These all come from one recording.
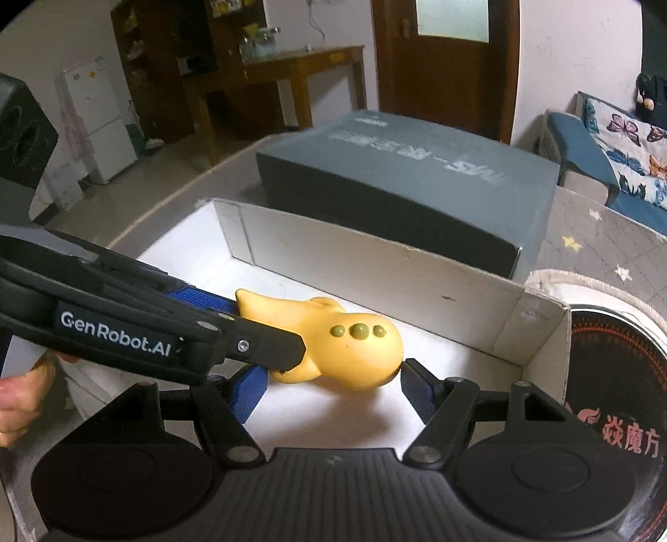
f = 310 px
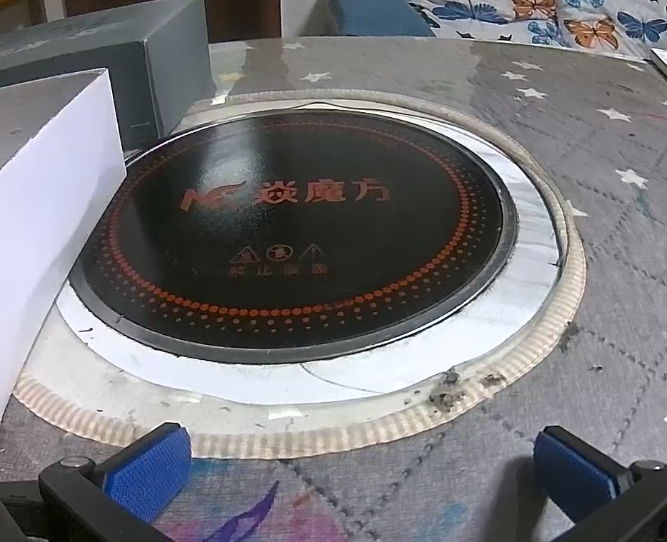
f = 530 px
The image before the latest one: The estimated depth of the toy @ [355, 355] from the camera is 13.1 cm.
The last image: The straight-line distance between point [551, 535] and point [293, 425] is 8.6 cm.
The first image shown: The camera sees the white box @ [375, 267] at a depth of 19.2 cm.
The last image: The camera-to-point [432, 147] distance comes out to 32.5 cm.
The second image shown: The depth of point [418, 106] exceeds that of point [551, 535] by 24.5 cm.
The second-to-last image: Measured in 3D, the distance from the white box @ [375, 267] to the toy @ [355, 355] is 7.6 cm.
